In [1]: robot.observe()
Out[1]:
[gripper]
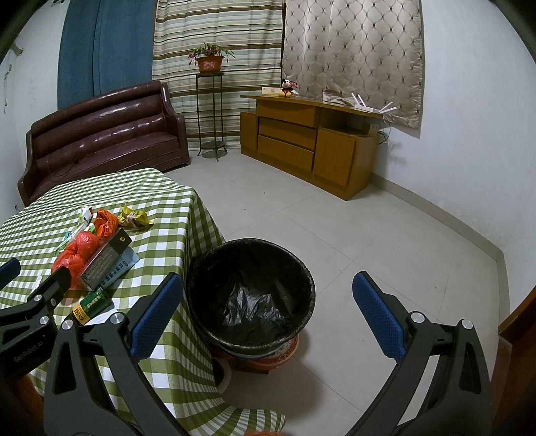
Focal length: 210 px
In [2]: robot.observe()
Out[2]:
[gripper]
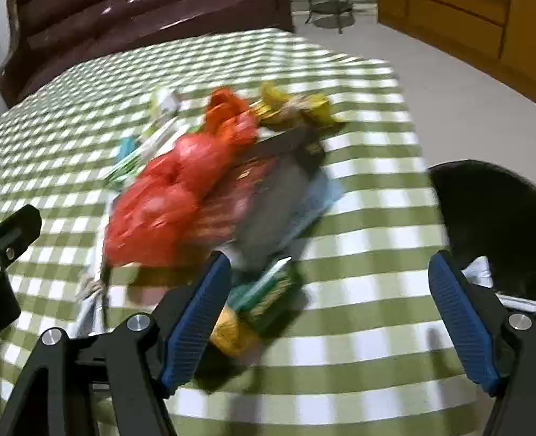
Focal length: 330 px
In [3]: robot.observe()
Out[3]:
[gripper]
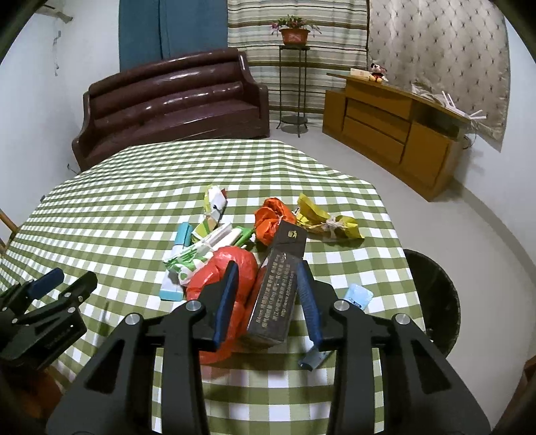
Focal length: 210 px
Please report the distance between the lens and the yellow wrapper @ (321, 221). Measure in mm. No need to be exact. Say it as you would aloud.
One hundred eighty-four millimetres.
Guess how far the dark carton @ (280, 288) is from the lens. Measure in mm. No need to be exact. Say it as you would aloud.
One hundred six millimetres.
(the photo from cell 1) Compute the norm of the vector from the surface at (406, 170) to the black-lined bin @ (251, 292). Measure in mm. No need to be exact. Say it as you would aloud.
One thousand four hundred seventy-nine millimetres.
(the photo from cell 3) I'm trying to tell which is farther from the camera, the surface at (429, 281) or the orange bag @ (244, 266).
The surface at (429, 281).
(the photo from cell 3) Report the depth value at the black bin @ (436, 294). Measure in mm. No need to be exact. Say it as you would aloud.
Two hundred forty-nine millimetres.
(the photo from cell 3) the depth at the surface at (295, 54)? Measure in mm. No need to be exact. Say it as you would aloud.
One thousand four hundred seventeen millimetres.
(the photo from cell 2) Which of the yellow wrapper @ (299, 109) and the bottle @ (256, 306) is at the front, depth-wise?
The bottle.
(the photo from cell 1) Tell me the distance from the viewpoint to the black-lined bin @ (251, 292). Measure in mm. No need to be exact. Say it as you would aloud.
Three hundred seventy-nine millimetres.
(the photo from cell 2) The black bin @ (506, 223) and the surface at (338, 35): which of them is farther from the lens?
The surface at (338, 35).
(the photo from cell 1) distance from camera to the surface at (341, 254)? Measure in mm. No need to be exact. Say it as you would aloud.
Nine hundred thirty-three millimetres.
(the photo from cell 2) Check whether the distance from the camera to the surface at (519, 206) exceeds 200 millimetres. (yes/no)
Yes.
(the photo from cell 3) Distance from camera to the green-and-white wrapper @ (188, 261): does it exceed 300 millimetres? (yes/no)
No.
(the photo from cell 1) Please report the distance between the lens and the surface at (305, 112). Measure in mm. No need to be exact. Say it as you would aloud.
One thousand two hundred seventeen millimetres.
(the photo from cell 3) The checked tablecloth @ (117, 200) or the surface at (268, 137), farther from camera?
The surface at (268, 137).
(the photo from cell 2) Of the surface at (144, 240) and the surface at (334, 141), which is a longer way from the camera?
The surface at (334, 141).
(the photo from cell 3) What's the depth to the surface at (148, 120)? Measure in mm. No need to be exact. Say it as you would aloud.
One thousand four hundred twenty-five millimetres.
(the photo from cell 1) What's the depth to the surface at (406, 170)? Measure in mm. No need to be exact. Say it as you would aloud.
One thousand two hundred seventy-six millimetres.
